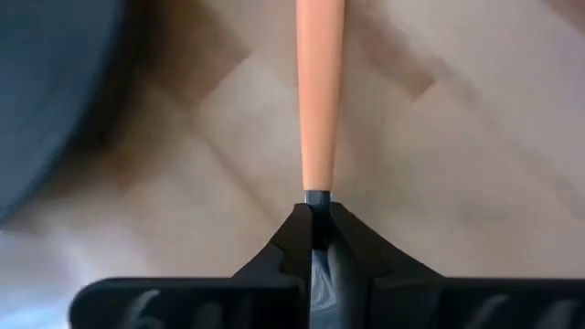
The camera depth at the orange-tan handle at x=319, y=100 is 0.100m.
Taking depth into account, the orange-tan handle at x=319, y=100 and the spot at pixel x=552, y=158 are 0.078m apart.
The z-distance from the camera to the spot at pixel x=409, y=111 is 0.104m.
Of the spot at pixel x=135, y=249 and the spot at pixel x=552, y=158, nearest the camera position is the spot at pixel x=552, y=158.
In this image, the depth of the spot at pixel x=159, y=222 is roughly 0.123m.
The spot at pixel x=255, y=110 has a depth from the camera of 0.115m.
